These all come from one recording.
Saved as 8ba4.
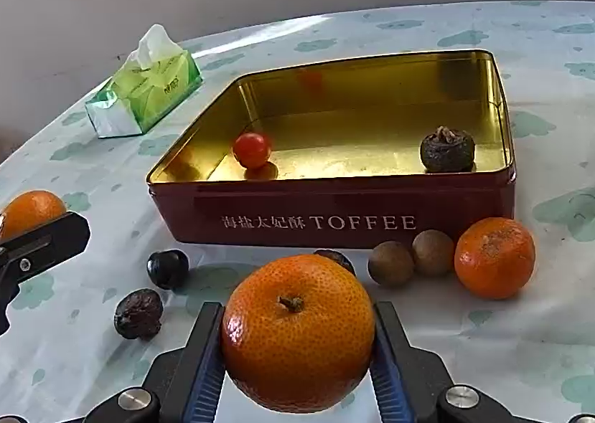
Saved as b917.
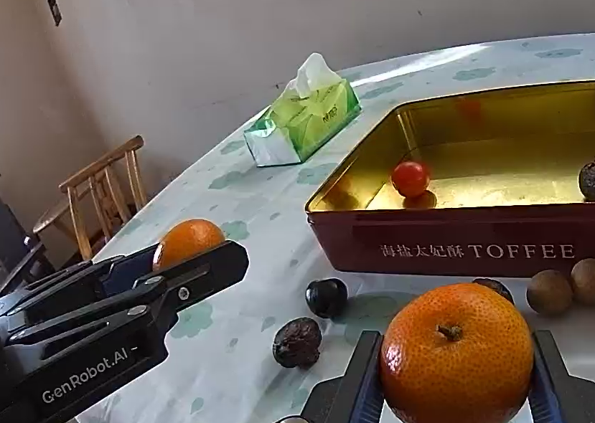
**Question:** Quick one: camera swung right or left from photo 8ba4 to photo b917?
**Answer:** left

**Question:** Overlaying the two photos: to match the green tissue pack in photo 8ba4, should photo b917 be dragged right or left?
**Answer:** left

